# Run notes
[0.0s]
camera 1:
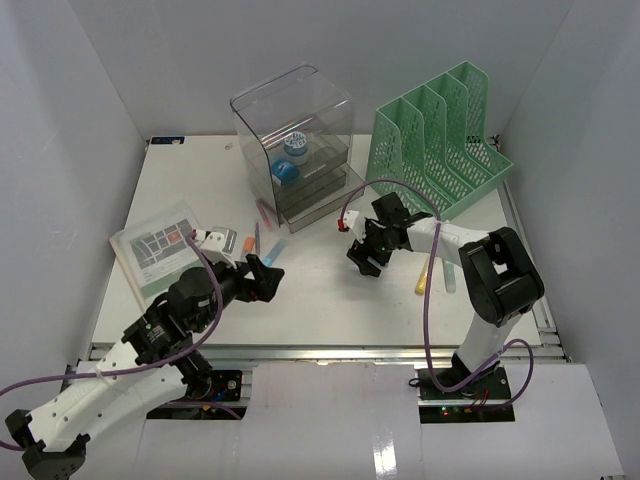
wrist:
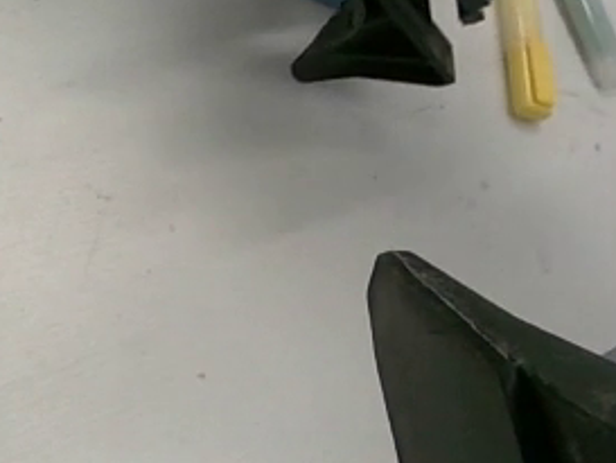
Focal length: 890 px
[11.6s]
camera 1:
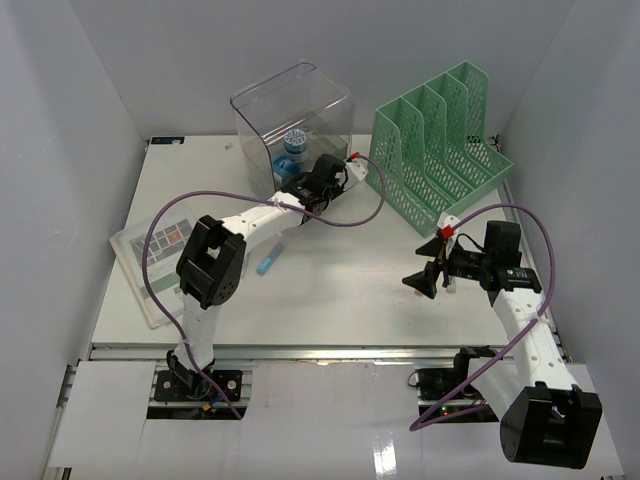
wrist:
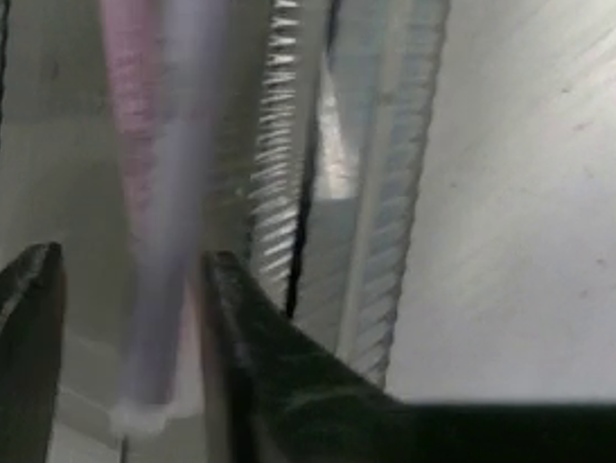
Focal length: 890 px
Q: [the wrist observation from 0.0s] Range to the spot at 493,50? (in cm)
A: 53.7 cm
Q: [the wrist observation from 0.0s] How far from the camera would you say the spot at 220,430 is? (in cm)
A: 37.8 cm
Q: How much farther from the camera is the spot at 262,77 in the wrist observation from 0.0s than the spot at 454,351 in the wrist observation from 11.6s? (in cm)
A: 20.4 cm
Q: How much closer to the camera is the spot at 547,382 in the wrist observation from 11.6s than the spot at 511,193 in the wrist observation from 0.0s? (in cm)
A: 28.1 cm
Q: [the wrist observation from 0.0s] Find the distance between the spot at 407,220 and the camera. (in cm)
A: 46.5 cm
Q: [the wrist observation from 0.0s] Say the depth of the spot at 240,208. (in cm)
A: 41.3 cm
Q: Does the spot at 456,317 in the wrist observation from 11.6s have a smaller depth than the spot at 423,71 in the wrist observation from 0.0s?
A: yes
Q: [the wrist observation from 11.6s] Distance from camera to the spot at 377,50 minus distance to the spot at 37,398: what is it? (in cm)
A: 10.6 cm
